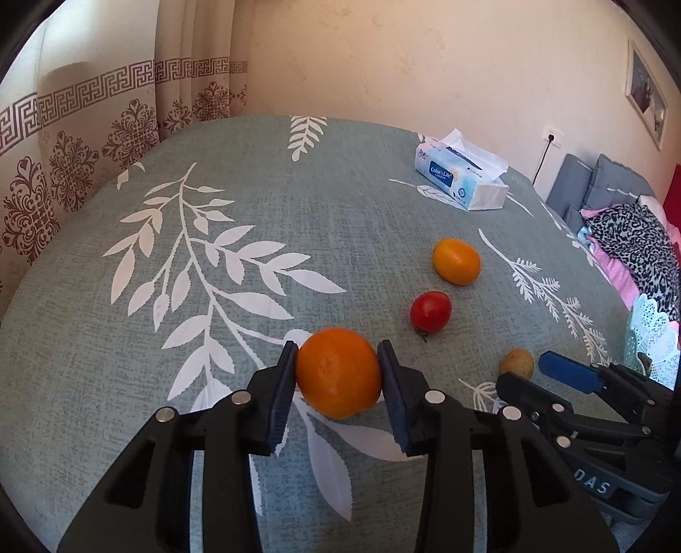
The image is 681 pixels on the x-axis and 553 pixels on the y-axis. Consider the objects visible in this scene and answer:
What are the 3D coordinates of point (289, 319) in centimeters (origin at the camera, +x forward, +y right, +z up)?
(16.5, -3.1, -2.5)

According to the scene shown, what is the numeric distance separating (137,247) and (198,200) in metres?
0.085

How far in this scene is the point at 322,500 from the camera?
3.68 inches

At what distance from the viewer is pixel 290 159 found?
12.73 inches

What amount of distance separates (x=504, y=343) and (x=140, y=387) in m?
0.255

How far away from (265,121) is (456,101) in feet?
3.067

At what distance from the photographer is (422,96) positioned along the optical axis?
0.854 metres

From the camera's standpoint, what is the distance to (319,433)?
11.8 cm

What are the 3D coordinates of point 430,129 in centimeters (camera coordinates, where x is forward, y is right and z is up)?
(96.0, 40.7, 66.3)

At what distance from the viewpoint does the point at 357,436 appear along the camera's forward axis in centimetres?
12.0

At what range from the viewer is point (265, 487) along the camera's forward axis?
0.307ft

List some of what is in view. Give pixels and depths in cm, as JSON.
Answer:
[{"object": "orange", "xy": [339, 372], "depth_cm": 9.9}, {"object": "table", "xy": [213, 192], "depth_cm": 24.9}]

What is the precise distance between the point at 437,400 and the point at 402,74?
1145 millimetres

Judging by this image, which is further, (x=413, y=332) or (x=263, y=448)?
(x=413, y=332)

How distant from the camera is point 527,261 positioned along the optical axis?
25.5 centimetres

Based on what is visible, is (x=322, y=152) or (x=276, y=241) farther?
(x=322, y=152)

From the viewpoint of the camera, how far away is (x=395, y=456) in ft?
0.374

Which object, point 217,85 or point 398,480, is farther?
point 217,85
